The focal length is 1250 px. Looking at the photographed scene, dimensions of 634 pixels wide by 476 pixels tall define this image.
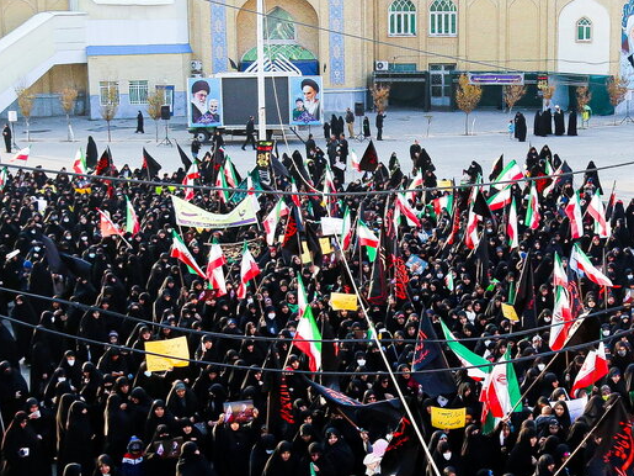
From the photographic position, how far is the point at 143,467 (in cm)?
937

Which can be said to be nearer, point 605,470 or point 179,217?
point 605,470

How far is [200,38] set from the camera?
42178 millimetres

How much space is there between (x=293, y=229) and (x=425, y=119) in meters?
24.1

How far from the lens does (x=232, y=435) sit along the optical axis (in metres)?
9.77

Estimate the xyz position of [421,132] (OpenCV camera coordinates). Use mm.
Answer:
(3101, -3116, 36932)

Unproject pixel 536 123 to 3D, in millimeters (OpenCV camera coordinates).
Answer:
(6243, -3252, 35298)

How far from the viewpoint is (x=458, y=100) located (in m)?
41.4

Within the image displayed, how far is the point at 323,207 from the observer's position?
59.6ft

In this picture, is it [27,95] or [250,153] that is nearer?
[250,153]

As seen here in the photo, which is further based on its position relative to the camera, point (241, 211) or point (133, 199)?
point (133, 199)

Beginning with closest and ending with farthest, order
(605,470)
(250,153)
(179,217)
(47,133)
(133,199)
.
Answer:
(605,470)
(179,217)
(133,199)
(250,153)
(47,133)

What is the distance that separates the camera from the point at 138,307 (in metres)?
14.1

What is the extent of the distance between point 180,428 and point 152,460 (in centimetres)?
58

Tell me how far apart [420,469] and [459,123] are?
3062 centimetres

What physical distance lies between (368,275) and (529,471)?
582 cm

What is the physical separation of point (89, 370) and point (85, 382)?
1.15 ft

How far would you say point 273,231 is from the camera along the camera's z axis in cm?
1691

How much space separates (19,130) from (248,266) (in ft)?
90.1

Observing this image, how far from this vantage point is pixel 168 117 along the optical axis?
130ft

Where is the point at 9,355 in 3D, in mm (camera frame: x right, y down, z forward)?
(-3129, 1205, 13182)

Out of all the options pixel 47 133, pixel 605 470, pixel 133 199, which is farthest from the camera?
pixel 47 133

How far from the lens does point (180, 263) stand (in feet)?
50.8
